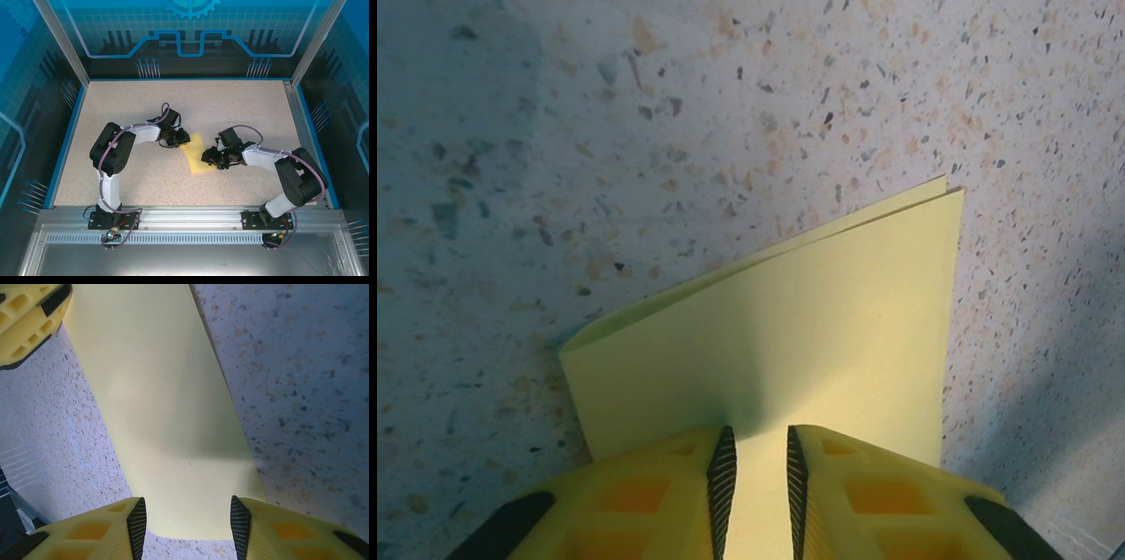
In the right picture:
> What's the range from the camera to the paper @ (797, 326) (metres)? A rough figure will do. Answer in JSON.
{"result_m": 0.10}
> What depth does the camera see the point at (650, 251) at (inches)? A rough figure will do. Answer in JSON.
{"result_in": 3}
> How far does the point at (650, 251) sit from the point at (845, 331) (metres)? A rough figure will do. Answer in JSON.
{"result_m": 0.05}
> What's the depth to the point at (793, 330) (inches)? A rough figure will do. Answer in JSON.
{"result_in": 4}
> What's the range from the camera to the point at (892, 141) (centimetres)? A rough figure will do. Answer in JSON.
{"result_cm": 9}
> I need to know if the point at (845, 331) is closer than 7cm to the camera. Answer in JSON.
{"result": false}
